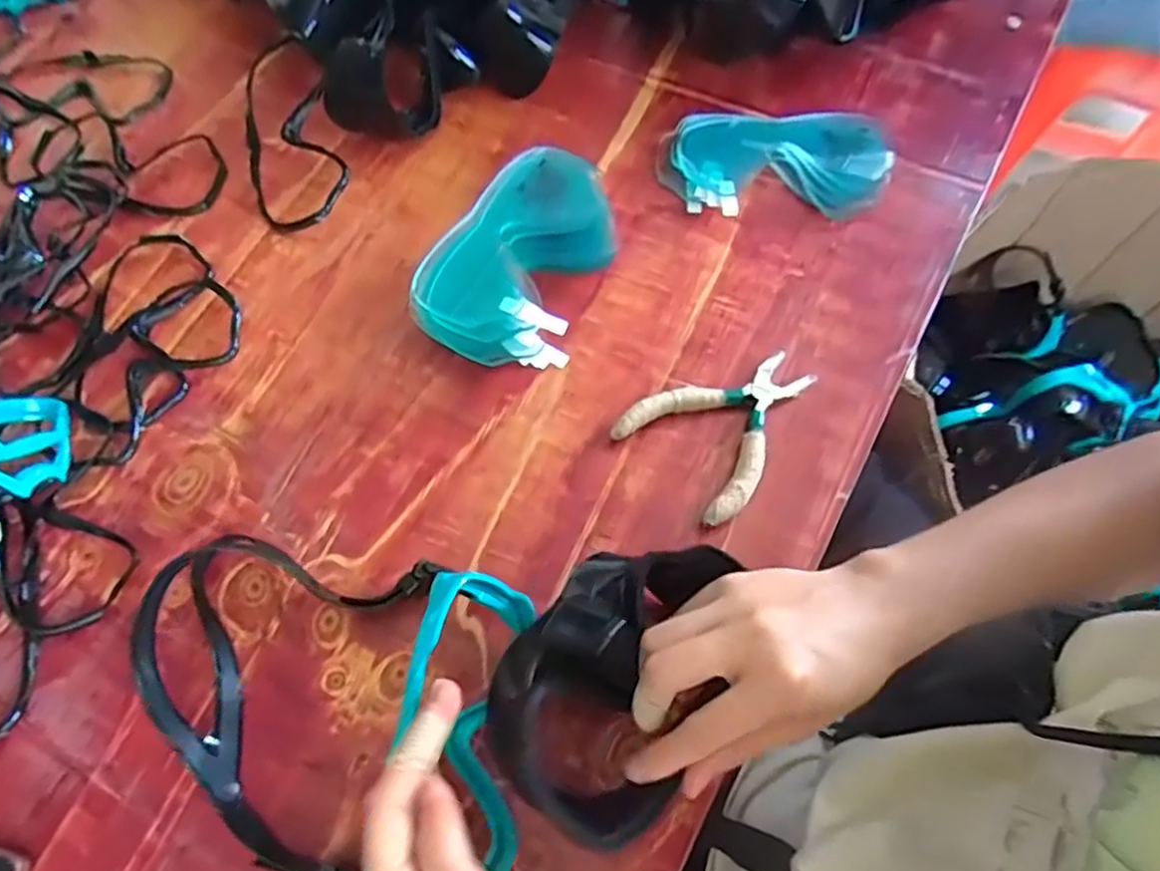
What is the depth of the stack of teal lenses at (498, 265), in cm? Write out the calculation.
Opposite edges: (567, 150), (470, 361)
Real span across the view ≈ 16.0 cm
Span in the image = √((567 - 470)² + (361 - 150)²) = 232 px
Focal length ≈ 690 px
Depth = focal length · real span / span in the image = 690 · 16.0 / 232 = 47.6 cm
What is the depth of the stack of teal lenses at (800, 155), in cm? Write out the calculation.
Opposite edges: (661, 161), (892, 167)
Real span across the view ≈ 17.5 cm
Span in the image = √((892 - 661)² + (167 - 161)²) = 231 px
Depth = focal length · real span / span in the image = 690 · 17.5 / 231 = 52.3 cm
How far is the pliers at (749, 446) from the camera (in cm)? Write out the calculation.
Opposite edges: (610, 437), (815, 377)
Real span across the view ≈ 13.8 cm
Span in the image = √((815 - 610)² + (437 - 377)²) = 214 px
Depth = focal length · real span / span in the image = 690 · 13.8 / 214 = 44.5 cm
